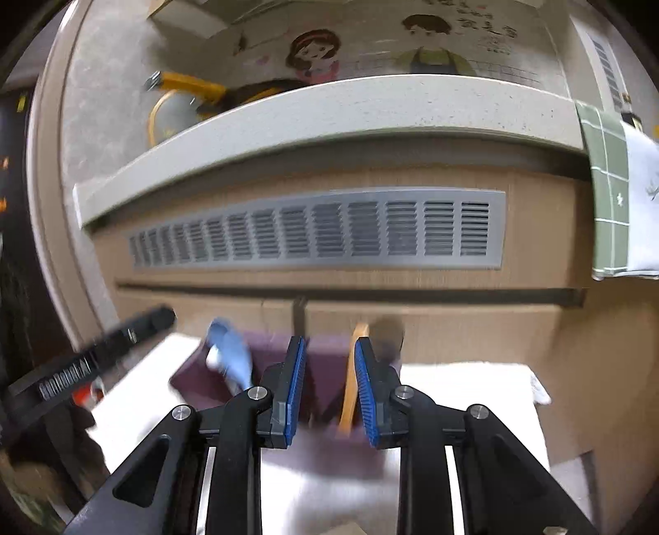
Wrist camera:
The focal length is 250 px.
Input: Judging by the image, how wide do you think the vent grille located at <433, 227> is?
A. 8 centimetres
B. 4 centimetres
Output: A.
